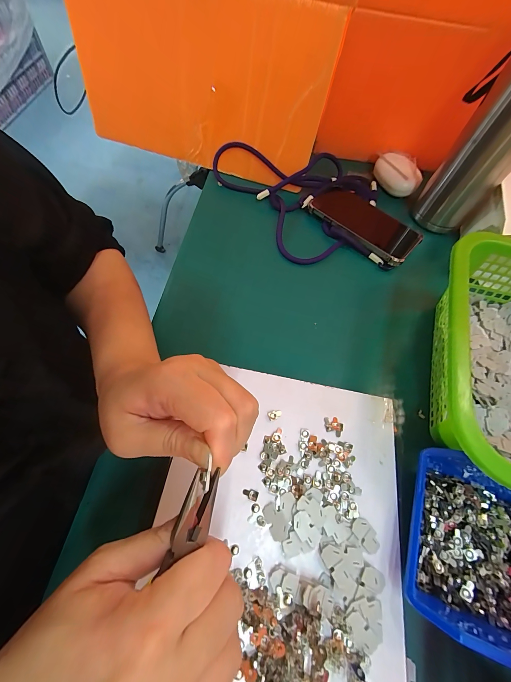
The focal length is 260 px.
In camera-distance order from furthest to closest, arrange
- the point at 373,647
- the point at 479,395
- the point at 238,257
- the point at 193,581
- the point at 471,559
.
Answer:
the point at 238,257 > the point at 479,395 > the point at 471,559 > the point at 373,647 > the point at 193,581

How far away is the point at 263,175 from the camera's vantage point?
430 mm

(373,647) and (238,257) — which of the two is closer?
(373,647)

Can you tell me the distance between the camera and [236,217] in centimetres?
42.2

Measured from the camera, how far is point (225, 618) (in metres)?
0.13

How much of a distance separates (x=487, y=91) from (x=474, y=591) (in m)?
0.52

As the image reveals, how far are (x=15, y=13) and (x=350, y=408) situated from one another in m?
2.47

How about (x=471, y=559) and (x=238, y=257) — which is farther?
(x=238, y=257)

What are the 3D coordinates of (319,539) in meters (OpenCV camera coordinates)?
(0.052, 0.162, 0.216)

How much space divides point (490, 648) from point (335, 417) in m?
0.17

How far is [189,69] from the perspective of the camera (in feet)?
1.27

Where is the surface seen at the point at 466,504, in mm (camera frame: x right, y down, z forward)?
(193, 149, 242)

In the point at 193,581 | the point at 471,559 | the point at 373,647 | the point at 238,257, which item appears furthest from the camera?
the point at 238,257

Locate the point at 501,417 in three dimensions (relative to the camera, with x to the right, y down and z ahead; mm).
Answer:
(256, 80, 276)

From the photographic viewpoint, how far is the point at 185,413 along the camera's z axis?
0.450 feet

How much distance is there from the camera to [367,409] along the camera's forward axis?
10.64 inches

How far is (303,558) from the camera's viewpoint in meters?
0.21

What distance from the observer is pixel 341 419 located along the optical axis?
0.869 feet

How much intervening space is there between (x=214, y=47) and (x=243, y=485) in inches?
21.43

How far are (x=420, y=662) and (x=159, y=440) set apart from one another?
0.33 m

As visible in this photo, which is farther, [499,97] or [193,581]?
[499,97]

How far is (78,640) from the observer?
105 millimetres

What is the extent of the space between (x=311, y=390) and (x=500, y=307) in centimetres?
27.5
